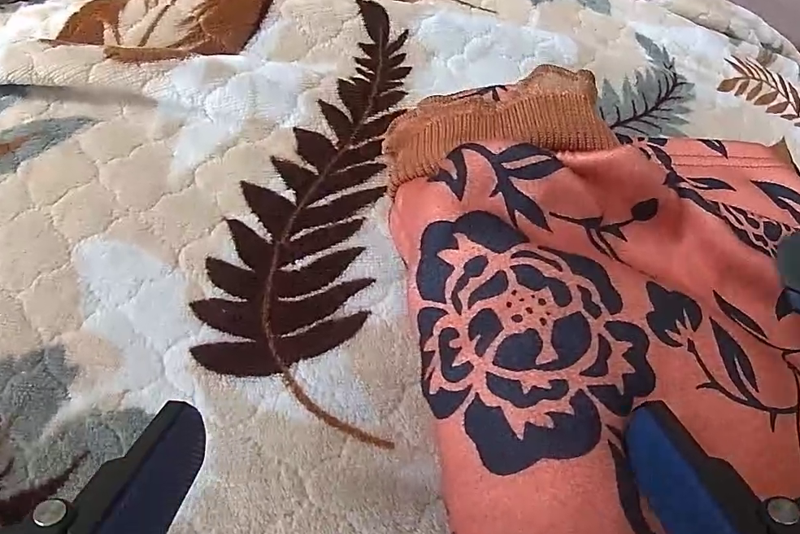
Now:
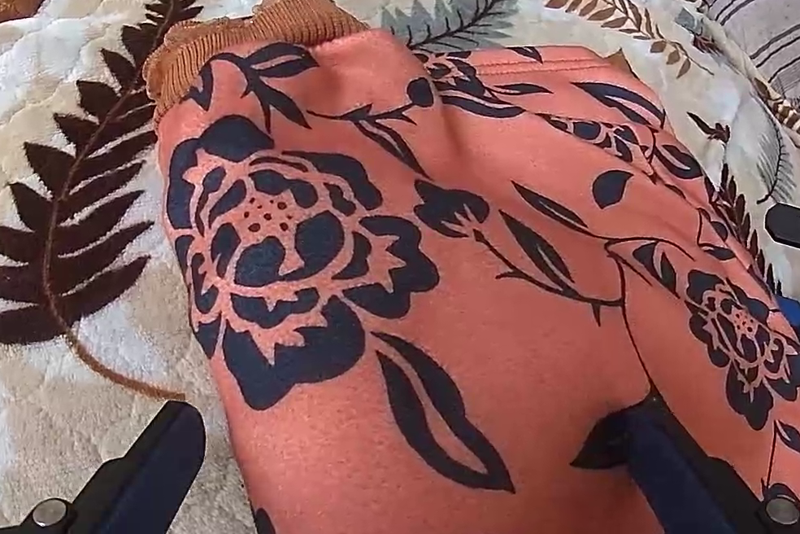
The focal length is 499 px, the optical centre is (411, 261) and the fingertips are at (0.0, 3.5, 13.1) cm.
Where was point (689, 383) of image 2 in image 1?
out of view
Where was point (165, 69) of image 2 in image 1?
[404, 140]
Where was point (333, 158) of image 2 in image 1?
[581, 260]
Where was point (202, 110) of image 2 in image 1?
[456, 197]
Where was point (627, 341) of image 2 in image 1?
[795, 447]
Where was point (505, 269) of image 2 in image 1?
[705, 380]
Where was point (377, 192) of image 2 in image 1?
[619, 297]
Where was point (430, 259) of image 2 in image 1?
[651, 367]
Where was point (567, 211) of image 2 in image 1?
[751, 321]
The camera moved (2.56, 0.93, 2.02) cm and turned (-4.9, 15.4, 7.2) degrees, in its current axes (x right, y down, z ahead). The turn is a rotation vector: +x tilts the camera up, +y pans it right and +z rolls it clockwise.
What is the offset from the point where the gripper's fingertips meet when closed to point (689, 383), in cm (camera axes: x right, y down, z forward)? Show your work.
Match in image 1: out of view, so can't triangulate
Estimated depth ≈ 12.7 cm
Right of the camera ≈ 8.2 cm
Down from the camera ≈ 3.6 cm
Offset = (right, down, depth) - fingertips = (8.2, 3.6, 12.7) - (0.0, 3.5, 13.1) = (8.2, 0.1, -0.4) cm
Between the fingers? no
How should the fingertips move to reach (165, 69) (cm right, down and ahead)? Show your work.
Match in image 1: (404, 140)
Lens distortion: too large to triangulate
Estimated depth ≈ 13.6 cm
Right of the camera ≈ -7.8 cm
Down from the camera ≈ -6.1 cm
Offset = (right, down, depth) - fingertips = (-7.8, -6.1, 13.6) - (0.0, 3.5, 13.1) = (-7.8, -9.6, 0.5) cm
Between the fingers? no
